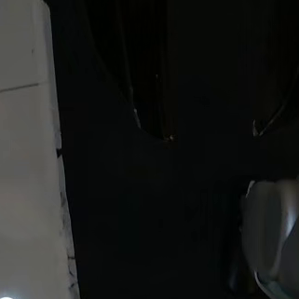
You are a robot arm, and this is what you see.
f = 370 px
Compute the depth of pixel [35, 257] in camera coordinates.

Roughly 22.7 in

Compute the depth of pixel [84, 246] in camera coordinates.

Roughly 22.7 in

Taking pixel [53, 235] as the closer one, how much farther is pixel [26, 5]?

Roughly 5.3 in

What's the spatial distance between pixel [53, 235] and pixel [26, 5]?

Roughly 16.8 in

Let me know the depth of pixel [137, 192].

Roughly 23.7 in

